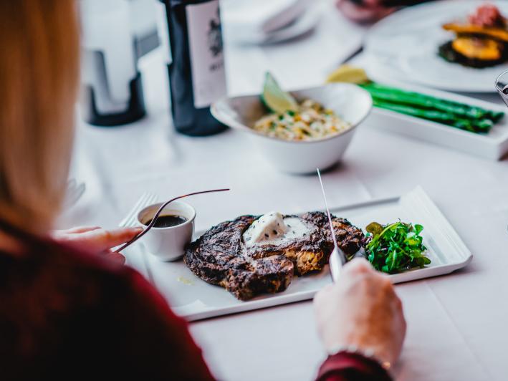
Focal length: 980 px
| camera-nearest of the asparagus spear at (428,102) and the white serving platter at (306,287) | The white serving platter |
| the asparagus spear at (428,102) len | 18.6 centimeters |
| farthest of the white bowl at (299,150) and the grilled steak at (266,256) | The white bowl |
